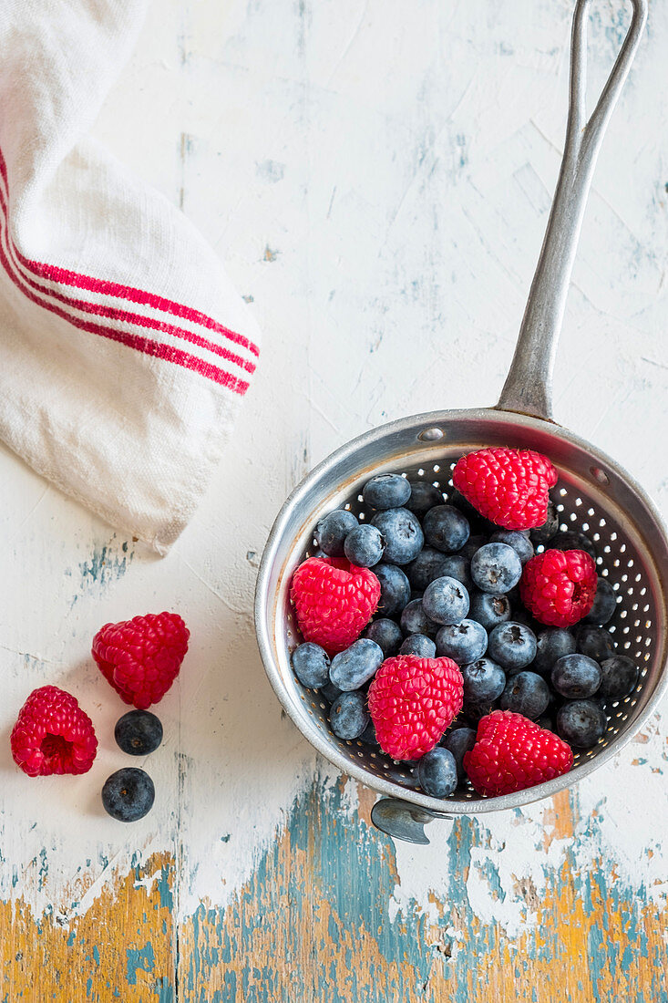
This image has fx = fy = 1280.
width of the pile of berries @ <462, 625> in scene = 10.5 cm
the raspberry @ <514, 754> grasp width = 2.3 cm
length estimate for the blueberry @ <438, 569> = 2.0 cm
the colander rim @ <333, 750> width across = 11.7 cm
